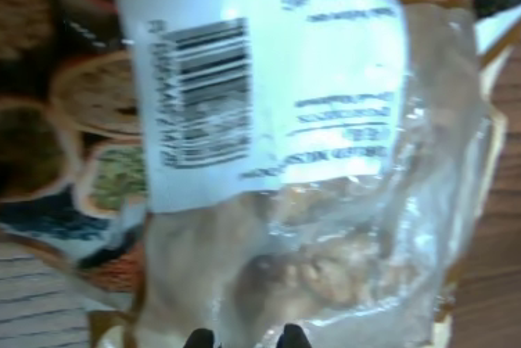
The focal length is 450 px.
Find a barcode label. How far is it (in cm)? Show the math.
Pixel: (209, 47)
Edges: (207, 25), (207, 165)
Span in the image = 165 - 25 = 140 px
Physical span ~ 2.2 cm
Distance from the camera = focal length * physical span / span in the image = 450 * 2.2 / 140 = 7.1 cm
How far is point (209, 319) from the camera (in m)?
0.09
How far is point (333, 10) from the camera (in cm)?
6.9
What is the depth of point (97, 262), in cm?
9.1
